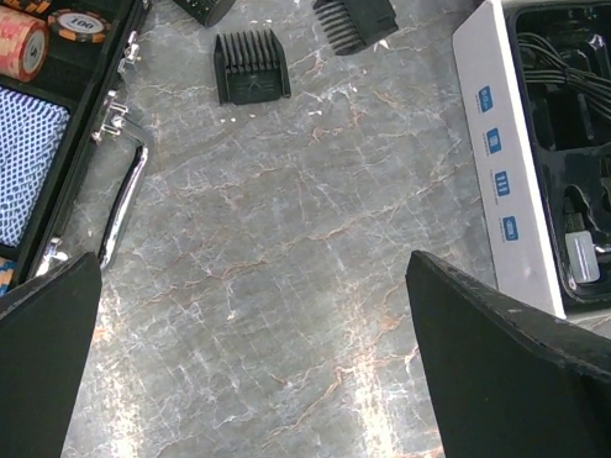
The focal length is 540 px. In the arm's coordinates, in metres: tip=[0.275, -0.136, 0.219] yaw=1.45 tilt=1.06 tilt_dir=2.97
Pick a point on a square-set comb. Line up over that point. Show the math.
Square-set comb: pixel (354, 12)
Spot straight below the gripper: (225, 285)
Offset right in the picture ≈ 0.090 m
Offset up in the picture ≈ 0.190 m
Picture right, in the arm's axes = (cos(yaw), sin(yaw)) = (cos(1.45), sin(1.45)) = (0.121, 0.993)
Picture up, in the arm's axes = (-sin(yaw), cos(yaw)) = (-0.993, 0.121)
Move = offset right · picture right + offset up · picture up = 0.090 · (0.121, 0.993) + 0.190 · (-0.993, 0.121) = (-0.178, 0.112) m
Goal = tip + move = (0.275, -0.136) + (-0.178, 0.112) = (0.097, -0.024) m
Length of the move = √((-0.178)² + 0.112²) = 0.210 m
Lined up before moving (within 0.02 m)? 0.210 ≥ 0.02, so no
